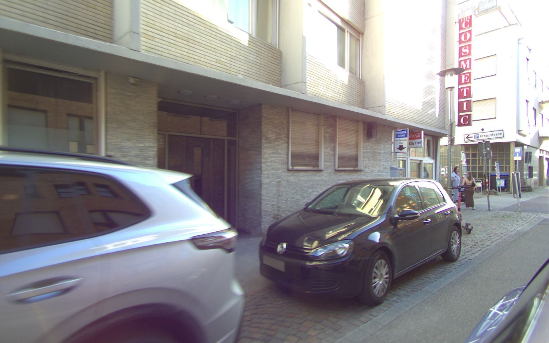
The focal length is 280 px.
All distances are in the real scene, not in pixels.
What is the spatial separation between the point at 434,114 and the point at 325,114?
677 centimetres

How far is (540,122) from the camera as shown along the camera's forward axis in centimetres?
2493

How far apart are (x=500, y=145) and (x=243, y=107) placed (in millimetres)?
24172

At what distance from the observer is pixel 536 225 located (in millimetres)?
7887

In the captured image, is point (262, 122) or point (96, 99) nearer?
point (96, 99)

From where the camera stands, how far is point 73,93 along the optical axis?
15.5ft

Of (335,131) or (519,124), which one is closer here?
(335,131)

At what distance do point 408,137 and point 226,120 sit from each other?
7269mm

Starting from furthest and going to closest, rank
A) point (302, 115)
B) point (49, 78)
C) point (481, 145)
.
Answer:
1. point (481, 145)
2. point (302, 115)
3. point (49, 78)

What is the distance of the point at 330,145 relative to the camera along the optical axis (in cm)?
822

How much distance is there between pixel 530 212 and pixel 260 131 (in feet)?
35.1

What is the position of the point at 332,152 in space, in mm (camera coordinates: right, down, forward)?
(1791, -446, 8236)

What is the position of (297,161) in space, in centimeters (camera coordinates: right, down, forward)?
(70, -16, 754)

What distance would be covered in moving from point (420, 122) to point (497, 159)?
17411 millimetres

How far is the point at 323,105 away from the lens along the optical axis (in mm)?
7235

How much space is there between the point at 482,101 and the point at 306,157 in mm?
21075

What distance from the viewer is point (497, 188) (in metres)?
19.0

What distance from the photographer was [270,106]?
6.88m

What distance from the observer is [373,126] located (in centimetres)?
914

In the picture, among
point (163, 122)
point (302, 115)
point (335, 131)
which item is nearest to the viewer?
point (302, 115)

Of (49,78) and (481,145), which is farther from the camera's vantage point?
(481,145)

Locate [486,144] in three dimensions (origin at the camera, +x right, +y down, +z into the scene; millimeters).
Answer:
(17090, -1825, 22452)

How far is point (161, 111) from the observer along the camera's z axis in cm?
911
